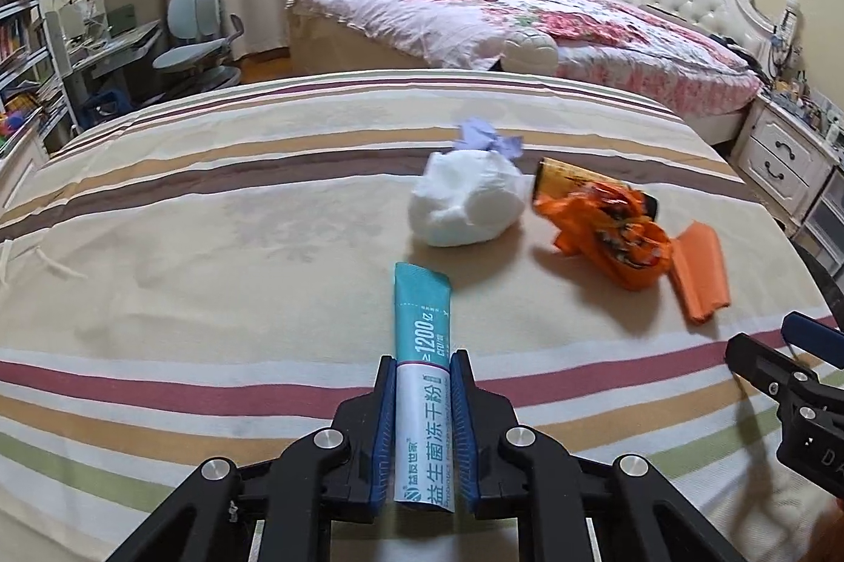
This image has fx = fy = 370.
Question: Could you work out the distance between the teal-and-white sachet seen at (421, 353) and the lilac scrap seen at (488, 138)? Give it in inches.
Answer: about 5.4 inches

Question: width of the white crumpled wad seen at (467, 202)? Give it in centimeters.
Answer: about 4.7 centimeters

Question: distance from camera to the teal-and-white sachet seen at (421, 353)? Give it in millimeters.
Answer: about 116 millimeters

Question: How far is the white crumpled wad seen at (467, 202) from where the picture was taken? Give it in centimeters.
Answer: about 14.0 centimeters

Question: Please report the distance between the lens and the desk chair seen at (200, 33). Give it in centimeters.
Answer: about 156.8 centimeters

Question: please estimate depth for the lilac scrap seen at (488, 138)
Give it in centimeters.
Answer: about 19.8 centimeters

